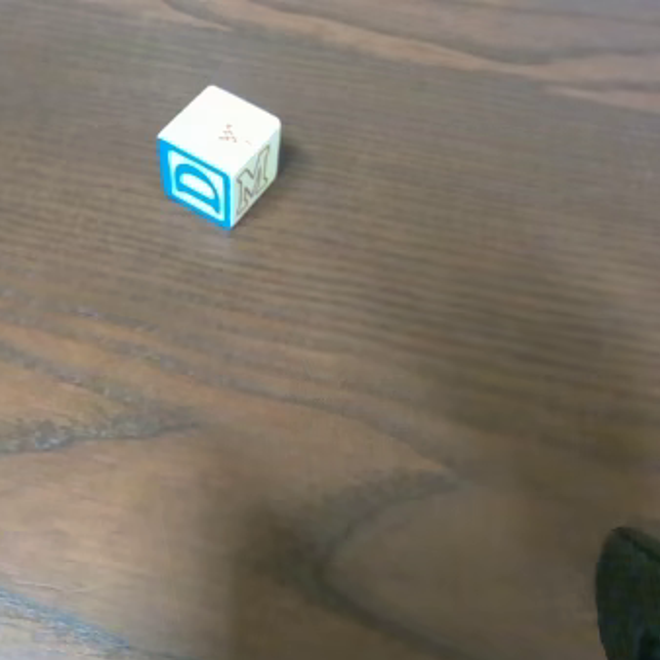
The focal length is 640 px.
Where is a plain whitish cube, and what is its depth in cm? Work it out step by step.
Location: (221, 137)
Edges: (165, 127), (270, 183)
Size in pixels = sqrt((270 - 165)^2 + (183 - 127)^2) = 119 px
Physical size ≈ 4.1 cm
Distance from the camera = focal length * physical size / size in pixels = 640 * 4.1 / 119 = 22.1 cm
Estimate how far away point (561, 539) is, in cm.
18.4
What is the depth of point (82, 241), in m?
0.221
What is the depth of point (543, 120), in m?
0.264
